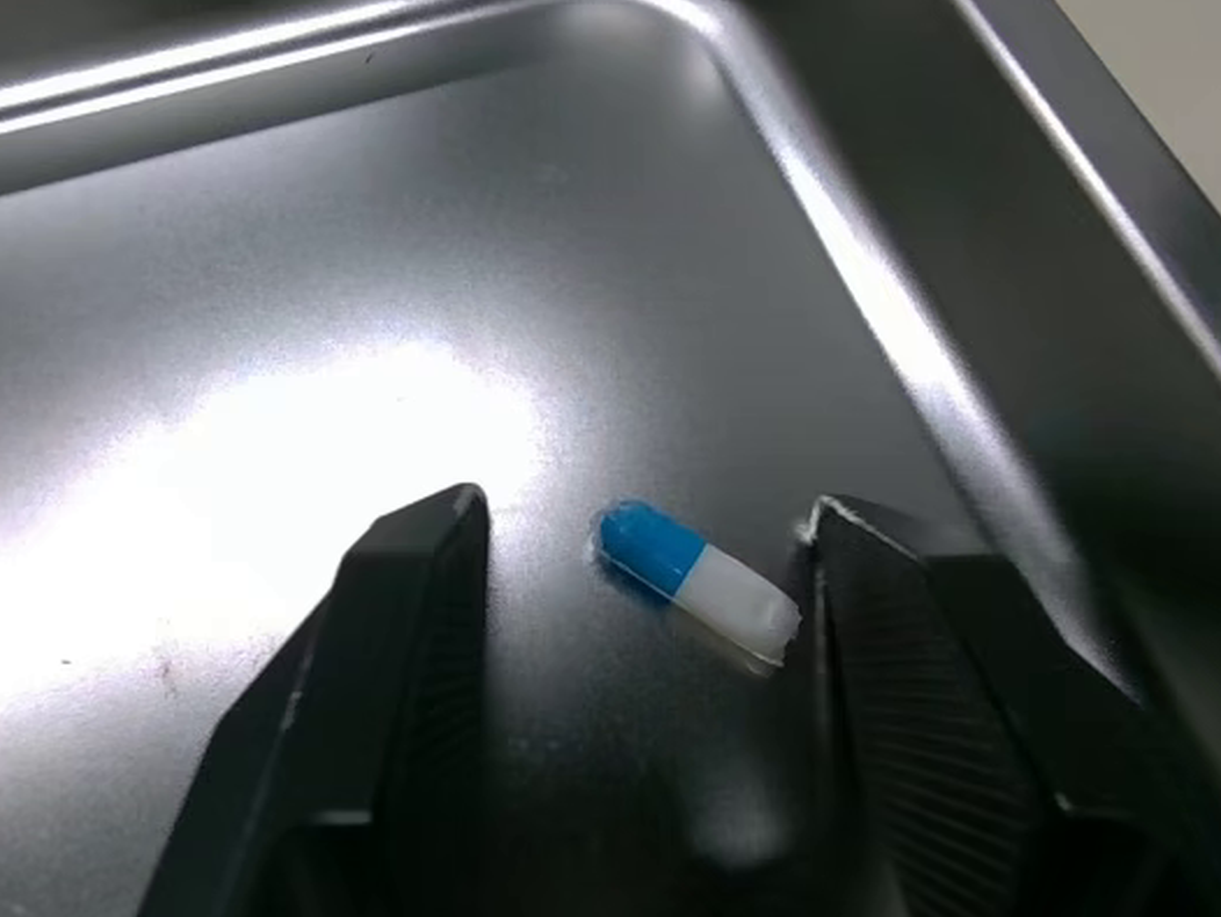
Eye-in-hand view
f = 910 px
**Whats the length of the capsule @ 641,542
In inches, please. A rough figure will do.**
1in

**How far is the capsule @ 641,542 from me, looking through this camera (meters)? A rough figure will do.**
0.10m

